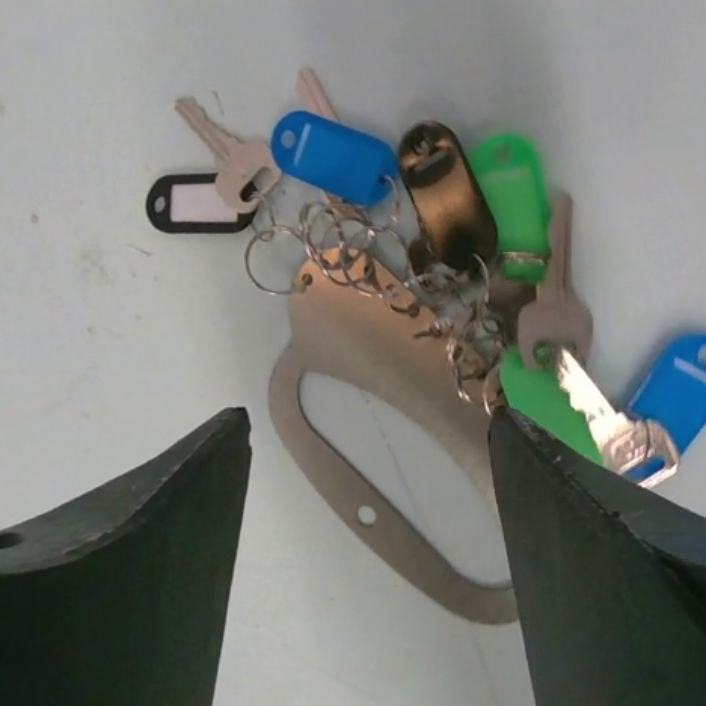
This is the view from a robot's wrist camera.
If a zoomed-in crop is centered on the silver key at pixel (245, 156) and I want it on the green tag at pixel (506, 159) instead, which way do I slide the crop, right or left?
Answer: right
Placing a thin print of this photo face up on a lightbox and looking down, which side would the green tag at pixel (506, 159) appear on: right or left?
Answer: right
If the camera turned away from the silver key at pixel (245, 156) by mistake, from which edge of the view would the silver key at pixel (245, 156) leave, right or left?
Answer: left
